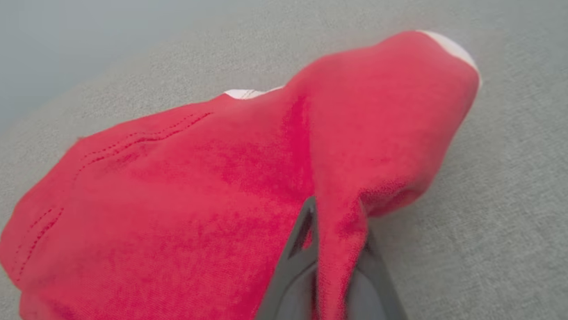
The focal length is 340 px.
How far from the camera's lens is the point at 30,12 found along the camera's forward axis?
0.669m

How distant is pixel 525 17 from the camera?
0.193m

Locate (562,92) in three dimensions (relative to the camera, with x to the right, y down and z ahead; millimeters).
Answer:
(134, -33, 150)

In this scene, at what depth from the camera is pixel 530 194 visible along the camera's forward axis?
12.9 centimetres

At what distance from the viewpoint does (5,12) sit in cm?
66.6

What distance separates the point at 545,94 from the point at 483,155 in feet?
0.154

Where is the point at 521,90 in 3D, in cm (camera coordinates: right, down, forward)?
(12.0, -3.6, 16.1)

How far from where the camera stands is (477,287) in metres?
0.119

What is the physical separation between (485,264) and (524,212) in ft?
0.089

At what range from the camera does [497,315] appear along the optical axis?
11.2 centimetres

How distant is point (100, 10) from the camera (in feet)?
2.205

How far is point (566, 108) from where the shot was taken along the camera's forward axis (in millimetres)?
144

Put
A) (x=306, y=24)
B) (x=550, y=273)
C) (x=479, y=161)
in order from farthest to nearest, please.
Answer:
(x=306, y=24)
(x=479, y=161)
(x=550, y=273)

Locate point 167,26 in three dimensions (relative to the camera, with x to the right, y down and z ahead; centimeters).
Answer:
(-21.9, -25.3, 69.3)

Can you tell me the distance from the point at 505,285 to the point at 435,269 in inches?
1.00

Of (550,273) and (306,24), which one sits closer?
(550,273)

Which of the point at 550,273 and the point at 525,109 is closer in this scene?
the point at 550,273

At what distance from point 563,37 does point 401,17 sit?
10.9 centimetres

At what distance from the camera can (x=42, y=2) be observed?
65.7 cm

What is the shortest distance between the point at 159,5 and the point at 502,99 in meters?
0.662

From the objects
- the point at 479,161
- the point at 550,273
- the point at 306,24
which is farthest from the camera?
the point at 306,24

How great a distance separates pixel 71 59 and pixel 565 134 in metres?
0.829
